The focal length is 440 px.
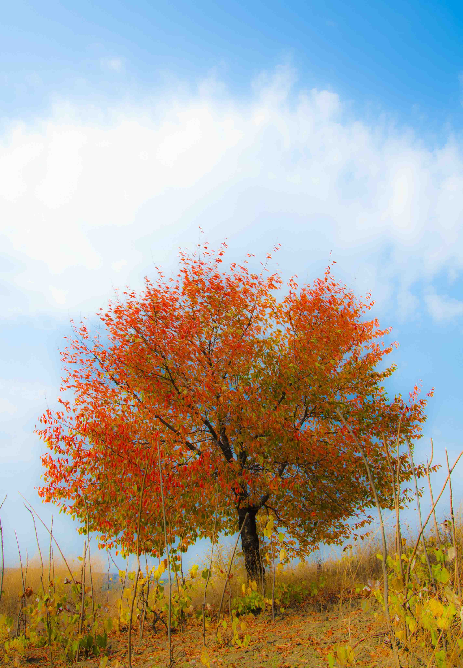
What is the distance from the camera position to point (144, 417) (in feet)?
29.7

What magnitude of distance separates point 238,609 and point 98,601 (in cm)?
359

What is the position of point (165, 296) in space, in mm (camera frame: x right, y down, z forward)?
(-1441, -824, 9523)

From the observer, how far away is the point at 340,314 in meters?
10.2

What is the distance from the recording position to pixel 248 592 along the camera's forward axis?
7.01 metres

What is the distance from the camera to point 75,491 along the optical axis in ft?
29.6

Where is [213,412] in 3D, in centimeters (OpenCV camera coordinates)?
(-36, 162, 895)

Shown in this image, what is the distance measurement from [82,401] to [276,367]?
420cm

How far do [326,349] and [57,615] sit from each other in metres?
6.66

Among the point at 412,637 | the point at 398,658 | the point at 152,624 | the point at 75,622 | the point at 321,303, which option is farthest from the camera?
the point at 321,303

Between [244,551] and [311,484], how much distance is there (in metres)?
2.17

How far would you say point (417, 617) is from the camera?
13.9 feet

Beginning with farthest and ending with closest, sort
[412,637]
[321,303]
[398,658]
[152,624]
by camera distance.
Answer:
[321,303] > [152,624] > [412,637] > [398,658]

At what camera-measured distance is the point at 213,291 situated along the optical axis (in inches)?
385

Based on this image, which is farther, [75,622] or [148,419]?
[148,419]

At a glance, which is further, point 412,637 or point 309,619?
point 309,619

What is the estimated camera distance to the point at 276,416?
810 centimetres

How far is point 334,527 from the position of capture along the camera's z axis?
31.2 ft

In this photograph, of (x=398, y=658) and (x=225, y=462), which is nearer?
(x=398, y=658)

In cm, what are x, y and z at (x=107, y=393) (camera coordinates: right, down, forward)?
(-266, 127, 940)

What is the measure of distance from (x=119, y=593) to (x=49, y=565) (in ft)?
15.5

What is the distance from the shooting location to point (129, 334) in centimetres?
919

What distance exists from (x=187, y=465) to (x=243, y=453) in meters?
1.50
